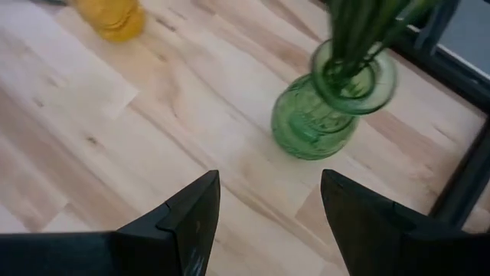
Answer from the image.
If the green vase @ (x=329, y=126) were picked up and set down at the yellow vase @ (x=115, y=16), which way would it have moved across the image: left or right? left
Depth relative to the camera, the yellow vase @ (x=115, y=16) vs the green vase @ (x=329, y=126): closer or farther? farther
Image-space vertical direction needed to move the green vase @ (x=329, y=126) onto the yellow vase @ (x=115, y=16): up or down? up
